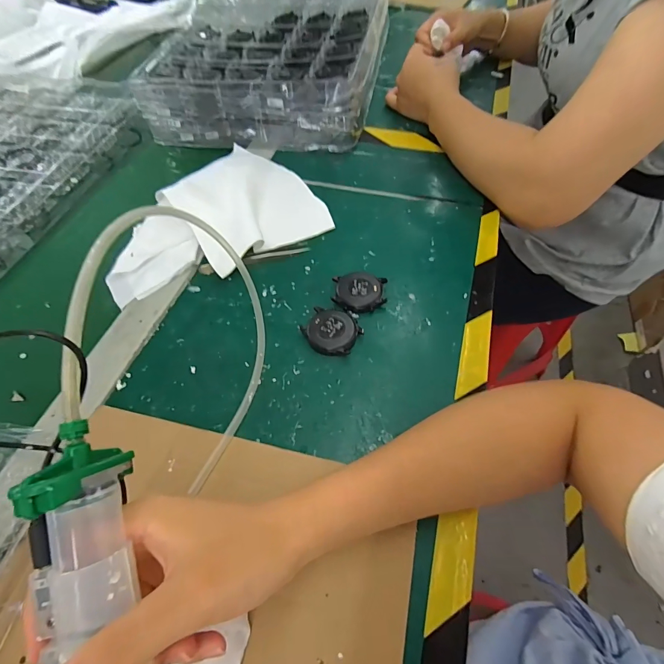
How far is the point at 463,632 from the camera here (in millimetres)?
217

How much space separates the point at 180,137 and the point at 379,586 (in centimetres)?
58.4

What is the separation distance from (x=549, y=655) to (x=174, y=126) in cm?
70.7

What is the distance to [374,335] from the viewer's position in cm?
33.6

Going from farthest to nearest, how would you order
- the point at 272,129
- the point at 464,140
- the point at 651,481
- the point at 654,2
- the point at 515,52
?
the point at 515,52 > the point at 272,129 > the point at 464,140 > the point at 654,2 > the point at 651,481

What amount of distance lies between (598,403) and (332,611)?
0.671 ft

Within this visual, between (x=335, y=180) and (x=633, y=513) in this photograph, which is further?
(x=335, y=180)

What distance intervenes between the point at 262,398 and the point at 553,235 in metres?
0.523

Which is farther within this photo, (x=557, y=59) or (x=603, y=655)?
(x=557, y=59)

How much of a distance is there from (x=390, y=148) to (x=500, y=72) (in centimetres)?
29.9

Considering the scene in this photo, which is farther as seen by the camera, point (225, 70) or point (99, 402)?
point (225, 70)

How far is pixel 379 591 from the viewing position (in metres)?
0.227

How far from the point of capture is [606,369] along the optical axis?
113.4 centimetres

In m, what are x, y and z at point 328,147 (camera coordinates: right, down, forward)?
(-0.005, -0.251, 0.497)

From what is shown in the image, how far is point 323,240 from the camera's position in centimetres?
40.5

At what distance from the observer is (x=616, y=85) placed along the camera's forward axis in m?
0.319

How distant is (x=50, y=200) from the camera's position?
0.461m

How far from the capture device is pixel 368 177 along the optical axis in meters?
0.469

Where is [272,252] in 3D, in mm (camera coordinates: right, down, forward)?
(-64, -87, 396)

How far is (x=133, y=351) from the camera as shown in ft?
1.097

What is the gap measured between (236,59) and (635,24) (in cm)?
46.6

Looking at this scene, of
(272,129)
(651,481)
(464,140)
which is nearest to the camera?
(651,481)

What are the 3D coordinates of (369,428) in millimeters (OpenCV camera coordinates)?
(29, 75, 286)
